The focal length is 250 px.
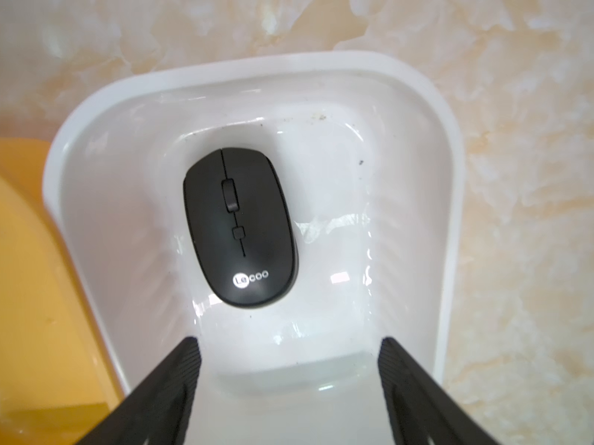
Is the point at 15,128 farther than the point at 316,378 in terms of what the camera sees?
No

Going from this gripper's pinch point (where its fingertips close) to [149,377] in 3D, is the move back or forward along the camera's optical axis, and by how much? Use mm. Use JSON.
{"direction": "back", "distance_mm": 25}

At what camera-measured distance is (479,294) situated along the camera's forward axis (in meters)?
0.213

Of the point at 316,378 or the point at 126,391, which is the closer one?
the point at 126,391

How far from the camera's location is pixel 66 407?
0.631 ft

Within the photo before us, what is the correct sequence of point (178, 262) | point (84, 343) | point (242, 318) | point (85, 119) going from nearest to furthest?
point (85, 119), point (84, 343), point (178, 262), point (242, 318)

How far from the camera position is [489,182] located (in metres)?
0.180

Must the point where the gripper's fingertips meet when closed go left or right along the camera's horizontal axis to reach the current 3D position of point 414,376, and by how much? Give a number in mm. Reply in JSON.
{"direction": "right", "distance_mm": 39}

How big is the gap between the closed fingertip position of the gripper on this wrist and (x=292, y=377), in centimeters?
13.5

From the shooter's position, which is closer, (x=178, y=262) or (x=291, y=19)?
(x=291, y=19)

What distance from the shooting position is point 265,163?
13.7 centimetres

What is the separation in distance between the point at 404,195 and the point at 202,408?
200mm

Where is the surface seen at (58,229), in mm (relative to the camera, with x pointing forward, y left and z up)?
(90, 88, -2)

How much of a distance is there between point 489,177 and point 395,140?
0.327 ft

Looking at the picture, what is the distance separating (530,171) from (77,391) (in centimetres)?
36.7

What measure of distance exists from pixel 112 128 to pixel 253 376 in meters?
0.191

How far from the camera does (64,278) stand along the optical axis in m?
0.093

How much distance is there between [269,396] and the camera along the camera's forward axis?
8.39 inches

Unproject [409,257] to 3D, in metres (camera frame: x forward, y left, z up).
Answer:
(0.140, -0.062, -0.018)

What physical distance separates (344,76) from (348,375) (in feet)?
0.699

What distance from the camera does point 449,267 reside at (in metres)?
0.117

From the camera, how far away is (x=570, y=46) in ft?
0.514

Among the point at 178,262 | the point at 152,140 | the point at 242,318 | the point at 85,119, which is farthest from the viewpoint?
the point at 242,318

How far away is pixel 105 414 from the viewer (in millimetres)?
197

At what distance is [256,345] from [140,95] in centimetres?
17.3

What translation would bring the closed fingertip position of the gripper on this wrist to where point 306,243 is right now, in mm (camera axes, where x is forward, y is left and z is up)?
(74, -8, 35)

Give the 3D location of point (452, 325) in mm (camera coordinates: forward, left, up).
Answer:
(221, -134, -82)
